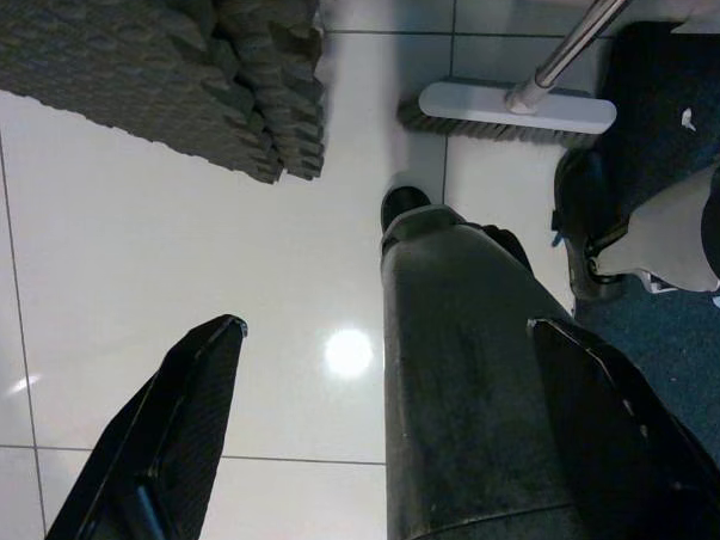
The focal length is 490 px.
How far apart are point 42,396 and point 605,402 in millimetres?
823

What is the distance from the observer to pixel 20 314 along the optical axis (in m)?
0.679

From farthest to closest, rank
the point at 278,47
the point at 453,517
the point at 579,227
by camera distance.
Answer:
the point at 579,227, the point at 278,47, the point at 453,517

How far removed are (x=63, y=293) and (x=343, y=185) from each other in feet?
1.386

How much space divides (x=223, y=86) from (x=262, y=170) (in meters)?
0.262

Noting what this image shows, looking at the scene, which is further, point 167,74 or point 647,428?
point 167,74

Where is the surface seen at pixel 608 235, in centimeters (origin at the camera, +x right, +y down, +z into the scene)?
(27.2, -3.7, 52.8)

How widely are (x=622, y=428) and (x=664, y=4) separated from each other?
618 millimetres

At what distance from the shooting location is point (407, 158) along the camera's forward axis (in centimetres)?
60.1

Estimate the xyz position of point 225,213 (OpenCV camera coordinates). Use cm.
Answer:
(-17.6, -7.4, 62.9)

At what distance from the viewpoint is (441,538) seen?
0.102 m

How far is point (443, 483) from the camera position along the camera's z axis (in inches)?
4.38

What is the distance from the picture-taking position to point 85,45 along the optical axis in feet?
0.891

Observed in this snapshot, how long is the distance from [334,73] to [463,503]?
56.3cm

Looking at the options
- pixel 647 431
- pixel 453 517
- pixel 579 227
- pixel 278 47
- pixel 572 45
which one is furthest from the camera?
pixel 579 227

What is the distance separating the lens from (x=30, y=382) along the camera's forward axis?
0.695 m

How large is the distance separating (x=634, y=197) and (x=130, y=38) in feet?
1.785

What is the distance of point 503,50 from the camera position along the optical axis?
1.866 ft

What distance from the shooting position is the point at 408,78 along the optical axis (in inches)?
22.86

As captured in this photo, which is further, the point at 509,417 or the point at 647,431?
the point at 509,417

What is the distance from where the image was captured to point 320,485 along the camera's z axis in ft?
2.354

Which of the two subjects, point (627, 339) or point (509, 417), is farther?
point (627, 339)

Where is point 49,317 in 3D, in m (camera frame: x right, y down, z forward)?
(-0.440, 0.067, 0.675)
